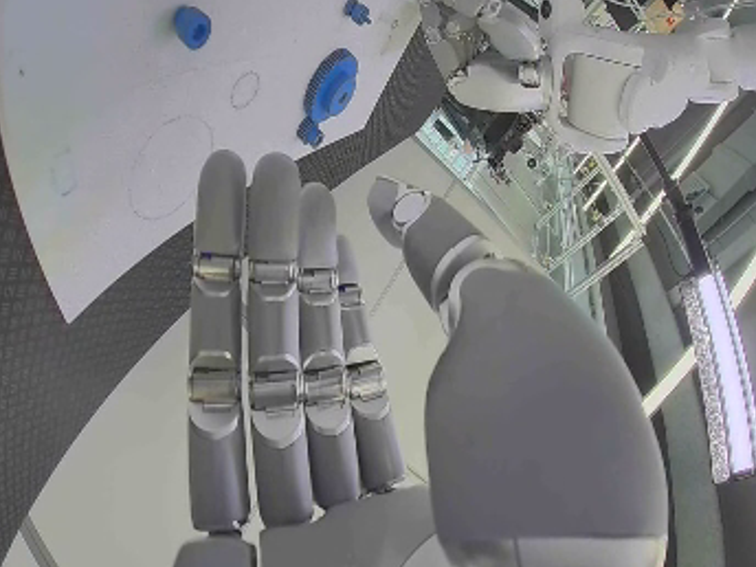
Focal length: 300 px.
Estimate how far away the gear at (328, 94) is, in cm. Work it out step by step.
Actual size ~ 8.1 cm
Edge pixels: (302, 140), (351, 54)
Size in the image = sqrt((351 - 302)**2 + (140 - 54)**2) = 99 px
Depth = focal length * actual size / size in the image = 300 * 8.1 / 99 = 24.5 cm
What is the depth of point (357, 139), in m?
0.439
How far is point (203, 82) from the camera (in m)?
0.126
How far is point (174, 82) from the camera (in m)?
0.107
